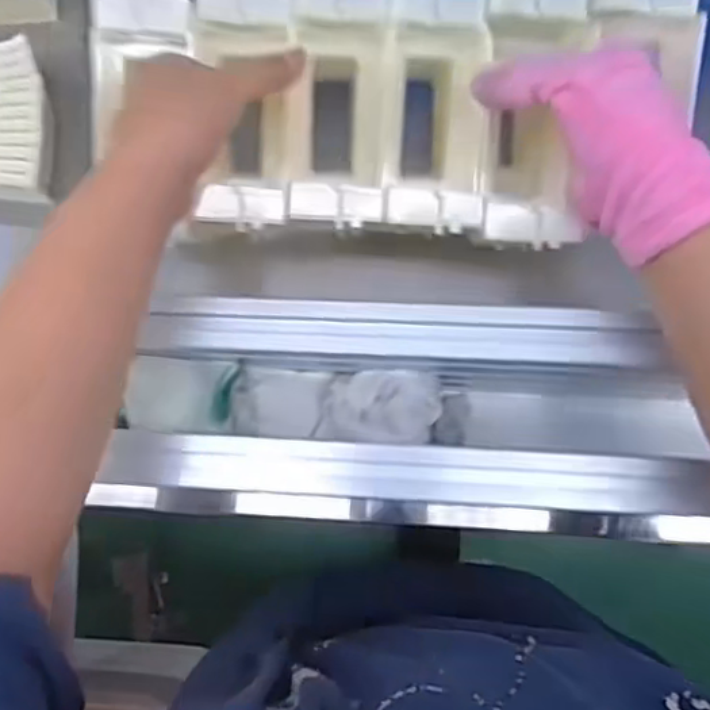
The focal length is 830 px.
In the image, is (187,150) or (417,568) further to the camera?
(417,568)

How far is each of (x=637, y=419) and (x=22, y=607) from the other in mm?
478

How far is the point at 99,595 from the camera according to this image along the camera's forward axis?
1.124 metres

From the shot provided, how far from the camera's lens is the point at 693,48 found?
43.8 centimetres

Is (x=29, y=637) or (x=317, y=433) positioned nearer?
(x=29, y=637)

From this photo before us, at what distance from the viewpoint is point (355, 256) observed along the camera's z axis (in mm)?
774

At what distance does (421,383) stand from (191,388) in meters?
0.131

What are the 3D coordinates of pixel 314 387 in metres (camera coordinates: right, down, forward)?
(-0.025, 0.020, 0.483)

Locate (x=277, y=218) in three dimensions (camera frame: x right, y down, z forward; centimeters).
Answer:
(-4.0, -6.8, 42.4)

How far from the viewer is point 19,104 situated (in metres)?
0.556

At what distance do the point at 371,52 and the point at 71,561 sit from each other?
48.6 centimetres

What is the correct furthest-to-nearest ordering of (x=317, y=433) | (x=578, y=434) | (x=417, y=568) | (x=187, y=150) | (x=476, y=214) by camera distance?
(x=417, y=568) → (x=578, y=434) → (x=317, y=433) → (x=476, y=214) → (x=187, y=150)

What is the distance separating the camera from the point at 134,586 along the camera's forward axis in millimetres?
1156

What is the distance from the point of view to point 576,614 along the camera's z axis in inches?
25.21

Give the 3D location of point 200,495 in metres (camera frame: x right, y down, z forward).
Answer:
(-0.146, 0.133, 0.760)

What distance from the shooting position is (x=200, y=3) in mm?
438

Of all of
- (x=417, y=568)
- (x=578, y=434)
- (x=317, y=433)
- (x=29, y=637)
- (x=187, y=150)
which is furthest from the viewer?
(x=417, y=568)

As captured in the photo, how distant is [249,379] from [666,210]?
9.04 inches

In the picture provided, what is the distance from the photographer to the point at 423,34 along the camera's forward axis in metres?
0.459

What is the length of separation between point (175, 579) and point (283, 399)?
0.930 m

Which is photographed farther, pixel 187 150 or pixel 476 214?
pixel 476 214

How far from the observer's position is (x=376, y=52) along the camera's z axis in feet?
1.499

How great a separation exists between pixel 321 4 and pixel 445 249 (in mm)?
350
